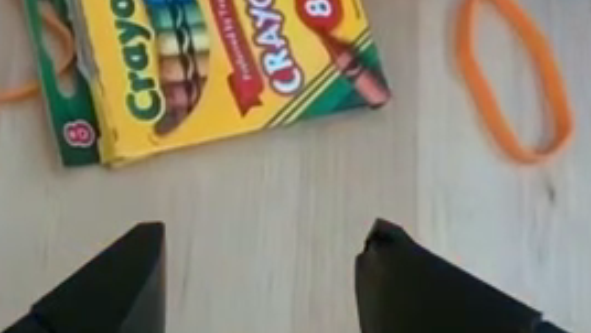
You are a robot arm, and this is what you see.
(1) I'd like to know which is nearer the camera: point x=375, y=3 or point x=40, y=309.
Solution: point x=40, y=309
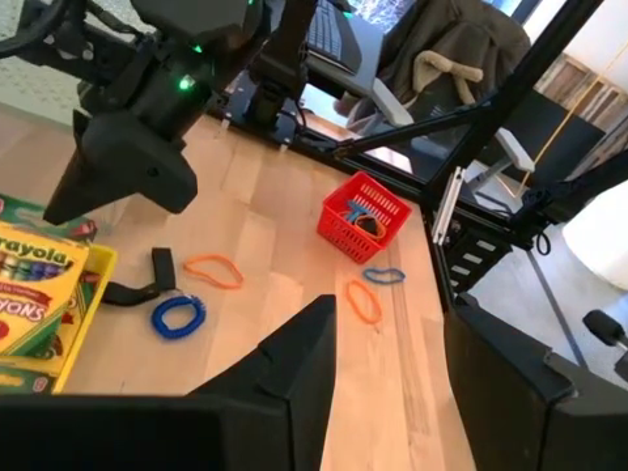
(2) I'd like to know which is nearer the camera: point x=442, y=207 or point x=225, y=30.
Solution: point x=225, y=30
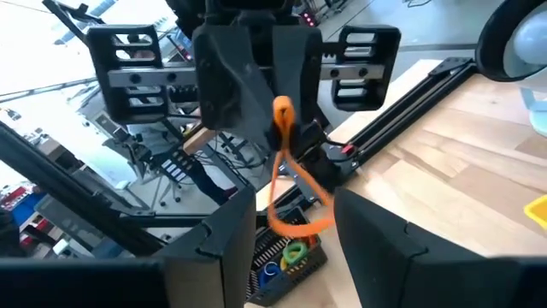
(3) I'd like to know which is nearer the camera: point x=400, y=160 or point x=352, y=245.
Solution: point x=352, y=245
